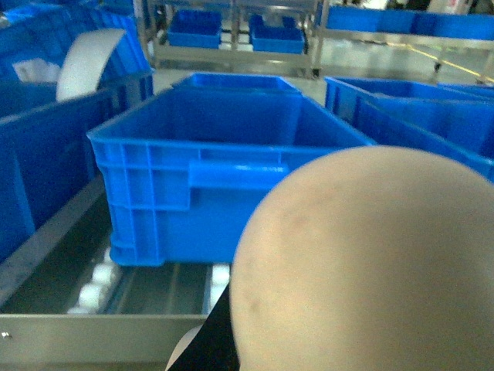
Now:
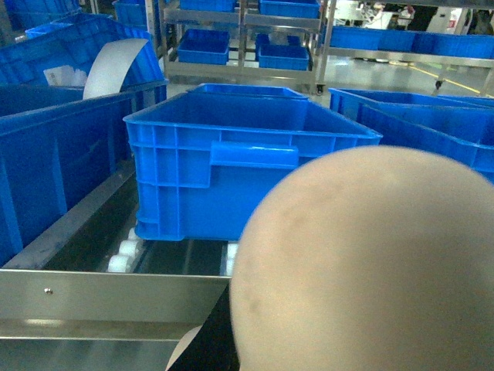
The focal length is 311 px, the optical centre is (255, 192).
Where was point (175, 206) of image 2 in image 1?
[153, 229]
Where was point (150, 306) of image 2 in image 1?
[124, 347]
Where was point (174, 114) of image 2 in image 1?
[156, 116]
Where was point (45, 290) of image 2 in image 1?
[3, 334]
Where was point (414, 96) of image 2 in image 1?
[415, 85]
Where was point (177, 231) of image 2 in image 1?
[156, 255]
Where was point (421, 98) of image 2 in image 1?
[422, 89]
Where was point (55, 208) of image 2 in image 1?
[21, 230]
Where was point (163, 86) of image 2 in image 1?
[148, 78]
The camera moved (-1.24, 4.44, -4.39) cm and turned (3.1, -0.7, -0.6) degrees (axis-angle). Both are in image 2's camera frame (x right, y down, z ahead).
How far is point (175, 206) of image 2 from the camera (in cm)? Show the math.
Same point in image 1: (153, 229)
Lens distortion: small
Without the rotation = (153, 229) rotated by (-3.1, 0.7, 0.6) degrees = (156, 245)
Parallax in y = 245 − 206 = 39 px
Pixels from centre = 245 − 192 = 53 px
Depth = (focal length × move down − pixels from centre × move ahead) ÷ parallax = (311 × 4.44 − 53 × (-4.39)) ÷ 39 = (1380.84 − (-232.67)) ÷ 39 = 1613.51 ÷ 39 = 41.4 cm
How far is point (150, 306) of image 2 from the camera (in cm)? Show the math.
Same point in image 1: (124, 347)
Lens distortion: small
Without the rotation = (124, 347) rotated by (-3.1, 0.7, 0.6) degrees = (123, 366)
Parallax in y = 366 − 306 = 60 px
Pixels from centre = 366 − 192 = 174 px
Depth = (focal length × move down − pixels from centre × move ahead) ÷ parallax = (311 × 4.44 − 174 × (-4.39)) ÷ 60 = (1380.84 − (-763.86)) ÷ 60 = 2144.7 ÷ 60 = 35.7 cm
